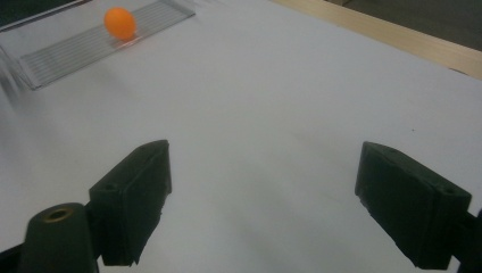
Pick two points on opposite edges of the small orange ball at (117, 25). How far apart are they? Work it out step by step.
Physical size ≈ 3.8 cm
Endpoints: (110, 33), (130, 14)
Apparent size = √((130 - 110)² + (33 - 14)²) = 28 px
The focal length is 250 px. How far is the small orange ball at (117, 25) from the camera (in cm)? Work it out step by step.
Depth = focal length × physical size / apparent size = 250 × 3.8 / 28 = 33.9 cm
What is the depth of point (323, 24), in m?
0.355
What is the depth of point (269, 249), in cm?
17.6
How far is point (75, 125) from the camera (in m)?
0.261
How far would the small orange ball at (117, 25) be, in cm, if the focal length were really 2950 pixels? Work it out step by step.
Depth = focal length × physical size / apparent size = 2950 × 3.8 / 28 = 400.4 cm
